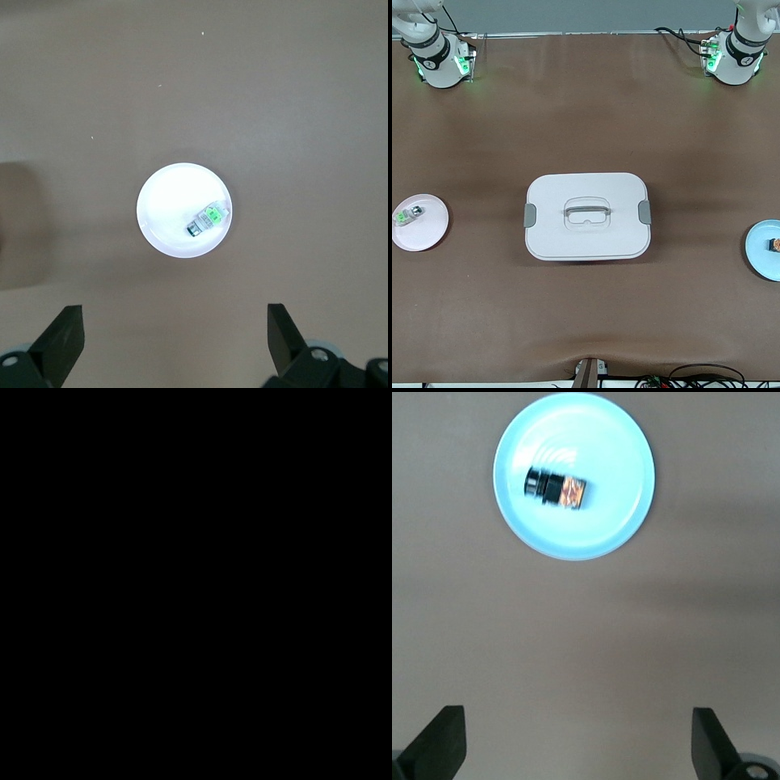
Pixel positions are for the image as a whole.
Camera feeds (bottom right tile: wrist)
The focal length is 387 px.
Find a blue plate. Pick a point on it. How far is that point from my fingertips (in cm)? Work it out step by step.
Where the fingertips would meet: pixel (579, 728), depth ≈ 16.4 cm
Blue plate: pixel (621, 507), depth ≈ 45.5 cm
Forward = object depth − fingertip depth = 45.5 − 16.4 = 29.1 cm
Right of the fingertips ≈ 3.2 cm
Down from the fingertips ≈ -15.0 cm
Total distance = √(forward² + right² + down²) = √(29.1² + 3.2² + (-15.0)²) = 32.9 cm
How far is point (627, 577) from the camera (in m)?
0.484
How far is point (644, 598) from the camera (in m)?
0.490
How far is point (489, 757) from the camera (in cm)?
56.4
